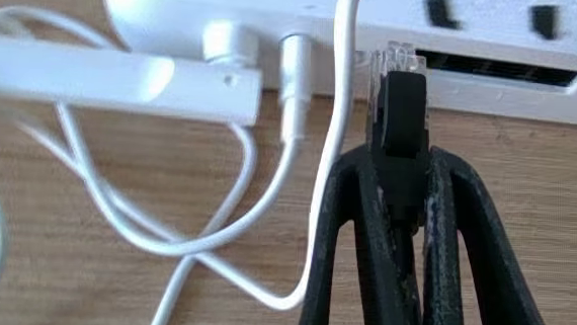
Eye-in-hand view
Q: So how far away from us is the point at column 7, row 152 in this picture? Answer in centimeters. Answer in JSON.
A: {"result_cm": 16.8}
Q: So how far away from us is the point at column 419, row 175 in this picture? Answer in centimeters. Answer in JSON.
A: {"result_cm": 11.3}
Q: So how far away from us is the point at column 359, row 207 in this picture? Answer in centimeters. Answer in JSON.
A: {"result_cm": 11.3}
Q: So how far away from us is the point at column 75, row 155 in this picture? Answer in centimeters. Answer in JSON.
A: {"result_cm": 16.4}
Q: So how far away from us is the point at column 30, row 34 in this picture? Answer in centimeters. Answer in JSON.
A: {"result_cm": 17.1}
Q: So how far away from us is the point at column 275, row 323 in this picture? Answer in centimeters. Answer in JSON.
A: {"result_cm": 15.8}
